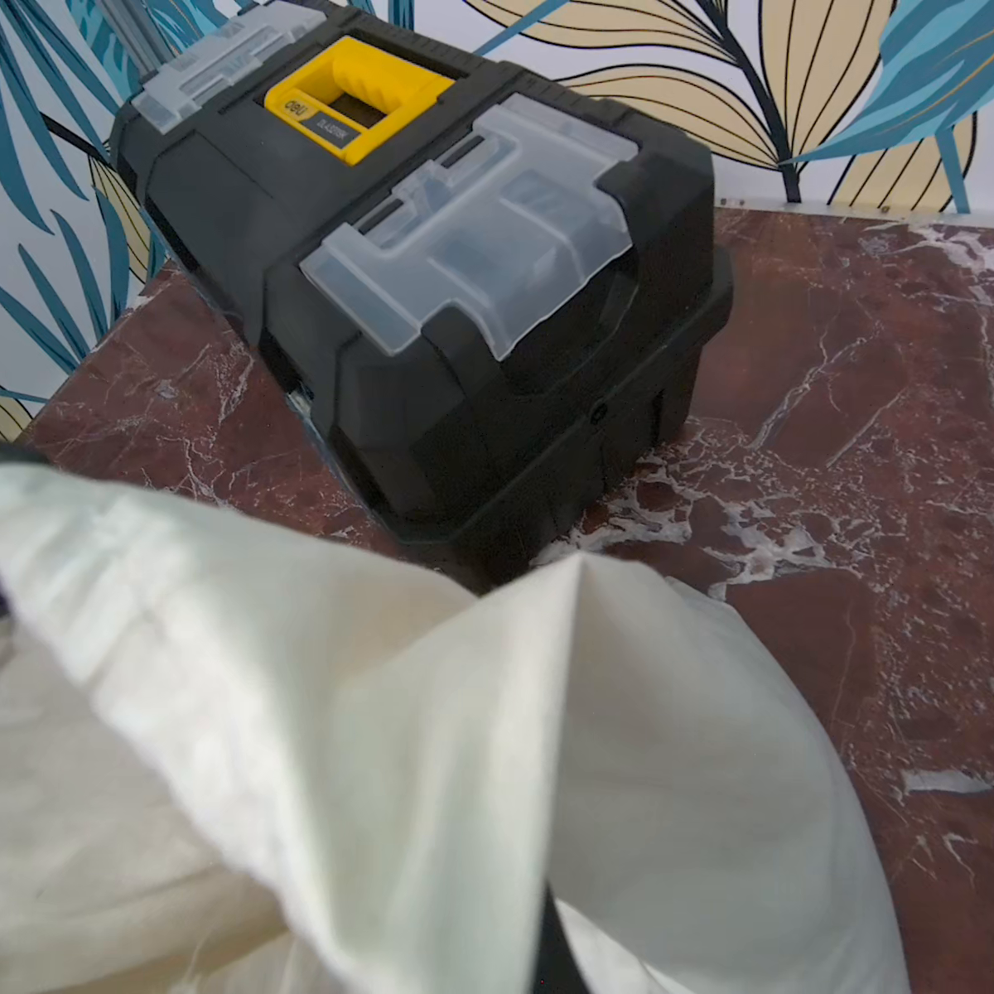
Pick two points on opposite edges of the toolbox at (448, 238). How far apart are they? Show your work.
Real span ≈ 19.2 cm
Endpoints: (271, 373), (623, 105)
Apparent span = √((623 - 271)² + (373 - 105)²) = 442 px
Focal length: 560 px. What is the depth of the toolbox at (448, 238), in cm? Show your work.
Depth = focal length · real span / apparent span = 560 · 19.2 / 442 = 24.3 cm
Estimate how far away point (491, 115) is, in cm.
26.1
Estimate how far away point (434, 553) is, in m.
0.252
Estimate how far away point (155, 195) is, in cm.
34.4
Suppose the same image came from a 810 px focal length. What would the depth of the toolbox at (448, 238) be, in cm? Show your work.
Depth = focal length · real span / apparent span = 810 · 19.2 / 442 = 35.2 cm
